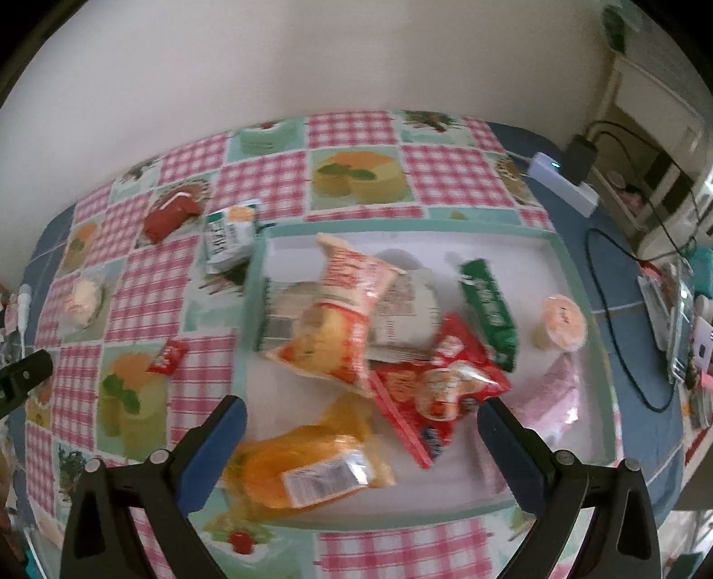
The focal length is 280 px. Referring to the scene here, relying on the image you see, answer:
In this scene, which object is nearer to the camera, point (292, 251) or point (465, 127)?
point (292, 251)

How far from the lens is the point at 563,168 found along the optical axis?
11.20 inches

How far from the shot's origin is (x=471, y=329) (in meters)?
0.18

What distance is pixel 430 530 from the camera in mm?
135

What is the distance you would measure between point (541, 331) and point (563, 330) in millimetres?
27

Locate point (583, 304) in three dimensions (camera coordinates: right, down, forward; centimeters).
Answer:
(21.1, 0.8, 19.6)

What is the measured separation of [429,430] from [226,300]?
0.20 metres

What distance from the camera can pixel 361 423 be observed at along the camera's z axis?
0.16 m

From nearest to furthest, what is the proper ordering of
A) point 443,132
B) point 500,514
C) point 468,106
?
point 500,514 → point 443,132 → point 468,106

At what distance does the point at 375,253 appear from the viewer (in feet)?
0.82

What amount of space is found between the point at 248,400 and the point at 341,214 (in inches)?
7.77

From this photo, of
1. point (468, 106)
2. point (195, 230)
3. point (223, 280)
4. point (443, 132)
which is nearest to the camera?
point (223, 280)

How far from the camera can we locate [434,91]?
1.220ft

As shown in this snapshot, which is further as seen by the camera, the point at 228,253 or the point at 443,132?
the point at 443,132

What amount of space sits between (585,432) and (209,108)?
2.142 ft

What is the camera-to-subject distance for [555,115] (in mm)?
376

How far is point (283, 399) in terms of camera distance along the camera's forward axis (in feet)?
0.61

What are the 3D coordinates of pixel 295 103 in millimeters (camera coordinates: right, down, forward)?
(-99, -310, 377)

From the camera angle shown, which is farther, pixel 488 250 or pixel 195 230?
pixel 195 230

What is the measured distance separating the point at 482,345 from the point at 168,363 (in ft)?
0.81

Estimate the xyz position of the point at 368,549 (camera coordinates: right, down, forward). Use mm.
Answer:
(8, 177, 129)

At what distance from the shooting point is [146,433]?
170mm

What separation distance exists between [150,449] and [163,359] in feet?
0.28
